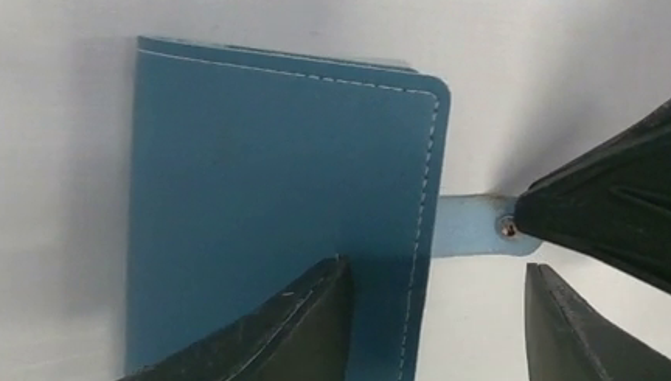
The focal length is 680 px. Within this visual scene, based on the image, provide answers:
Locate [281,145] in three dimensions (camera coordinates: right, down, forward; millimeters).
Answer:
(-11, -10, 159)

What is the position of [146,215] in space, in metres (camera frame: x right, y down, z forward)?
(-0.043, 0.006, 0.169)

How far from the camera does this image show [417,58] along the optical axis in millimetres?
203

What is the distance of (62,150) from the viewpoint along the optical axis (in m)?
0.171

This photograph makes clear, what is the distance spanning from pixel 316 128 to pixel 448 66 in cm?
6.9

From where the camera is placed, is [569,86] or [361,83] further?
[569,86]

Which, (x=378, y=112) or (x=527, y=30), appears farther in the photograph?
(x=527, y=30)

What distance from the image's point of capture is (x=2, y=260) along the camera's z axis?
172 millimetres

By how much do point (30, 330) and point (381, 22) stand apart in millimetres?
121

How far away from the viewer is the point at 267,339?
0.325 ft

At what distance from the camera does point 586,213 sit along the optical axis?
0.199 metres

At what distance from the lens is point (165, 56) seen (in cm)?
16.0

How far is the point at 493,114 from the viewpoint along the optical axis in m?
0.221

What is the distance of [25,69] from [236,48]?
4.6 centimetres

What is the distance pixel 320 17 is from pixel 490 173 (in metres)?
0.080

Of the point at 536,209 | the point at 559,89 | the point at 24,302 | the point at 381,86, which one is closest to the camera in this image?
the point at 381,86

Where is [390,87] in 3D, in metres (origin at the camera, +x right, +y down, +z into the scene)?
(0.013, -0.023, 0.153)

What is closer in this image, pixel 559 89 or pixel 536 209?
pixel 536 209

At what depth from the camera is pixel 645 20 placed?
23.9 cm

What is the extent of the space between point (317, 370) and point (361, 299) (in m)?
0.051

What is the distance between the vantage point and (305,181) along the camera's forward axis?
0.525 feet

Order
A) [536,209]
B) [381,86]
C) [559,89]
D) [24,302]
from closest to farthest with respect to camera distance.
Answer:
[381,86] < [24,302] < [536,209] < [559,89]

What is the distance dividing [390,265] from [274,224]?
0.029 meters
